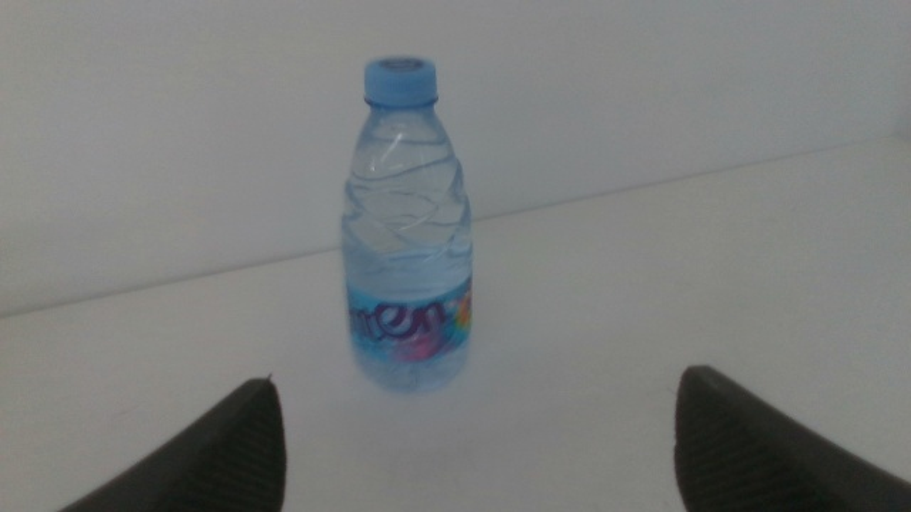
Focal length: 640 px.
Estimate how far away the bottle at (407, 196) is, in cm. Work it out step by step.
Actual span ≈ 16.5 cm
Edges: (407, 57), (407, 390)
Span in pixels = 390 − 57 = 333 px
Depth = focal length × actual span ÷ span in pixels = 640 × 16.5 ÷ 333 = 31.7 cm
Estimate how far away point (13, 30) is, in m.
0.330
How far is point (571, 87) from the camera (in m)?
0.487
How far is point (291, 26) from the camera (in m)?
0.385
